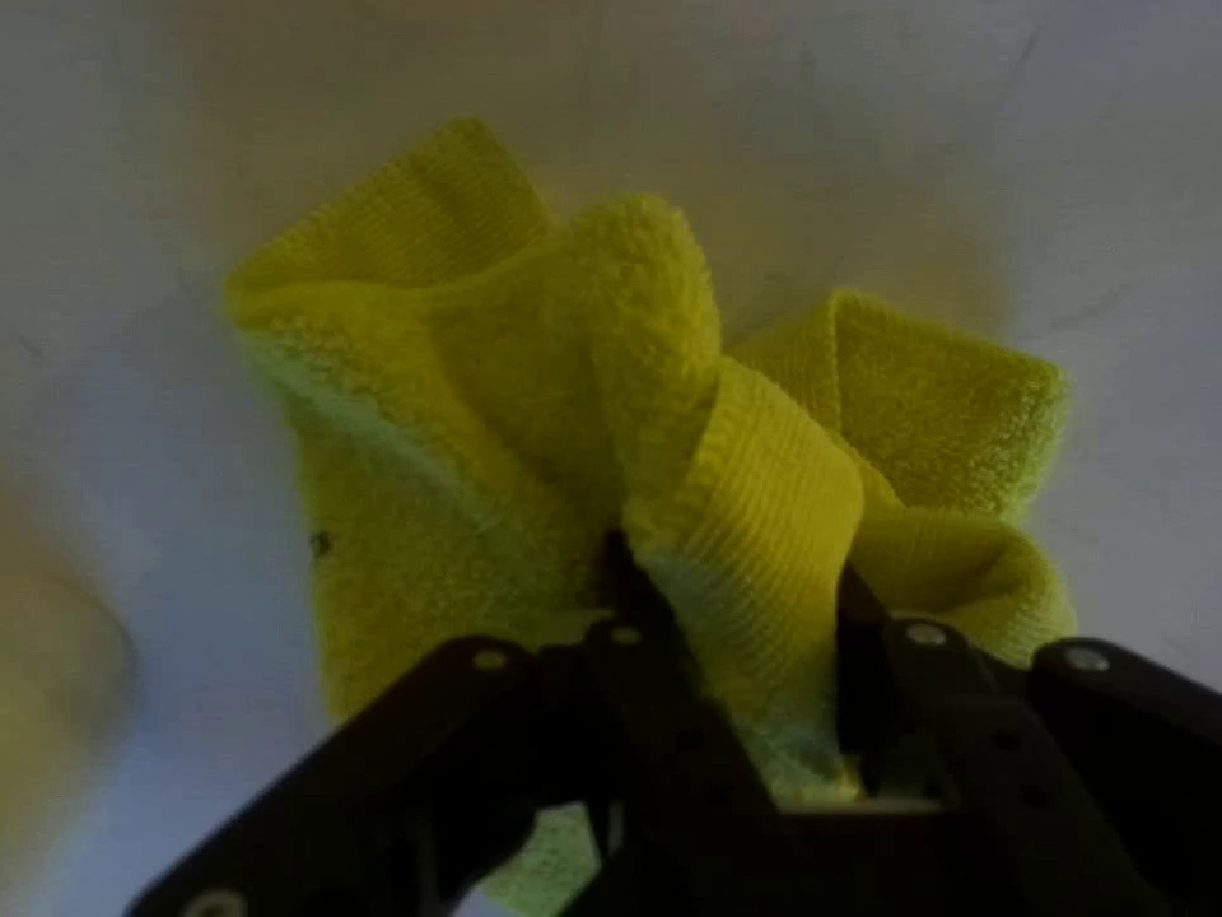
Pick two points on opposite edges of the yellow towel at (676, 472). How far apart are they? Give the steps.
True size ≈ 14.0 cm
Endpoints: (277, 393), (1030, 542)
Apparent size = sqrt((1030 - 277)^2 + (542 - 393)^2) = 768 px
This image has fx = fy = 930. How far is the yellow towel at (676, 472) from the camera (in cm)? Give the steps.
Depth = focal length * true size / apparent size = 930 * 14.0 / 768 = 17.0 cm
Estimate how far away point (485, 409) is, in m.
0.16
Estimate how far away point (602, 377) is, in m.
0.15
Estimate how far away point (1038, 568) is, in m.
0.16
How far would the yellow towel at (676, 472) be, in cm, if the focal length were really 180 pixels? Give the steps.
Depth = focal length * true size / apparent size = 180 * 14.0 / 768 = 3.3 cm
